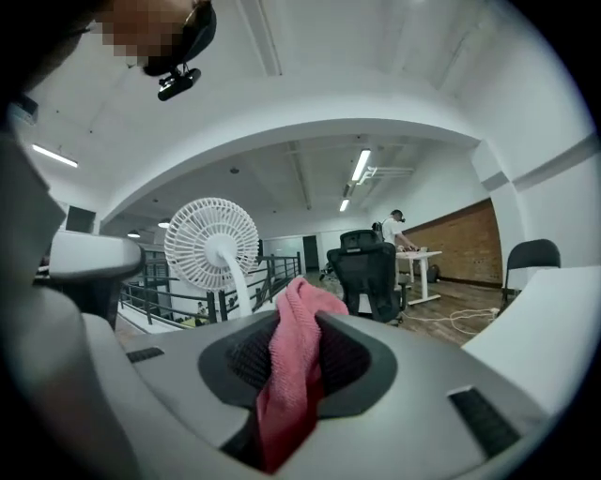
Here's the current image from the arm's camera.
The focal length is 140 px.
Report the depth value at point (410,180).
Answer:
9.5ft
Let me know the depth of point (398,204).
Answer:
12.0ft
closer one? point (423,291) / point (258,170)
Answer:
point (423,291)
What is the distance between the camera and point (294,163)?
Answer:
10.8ft
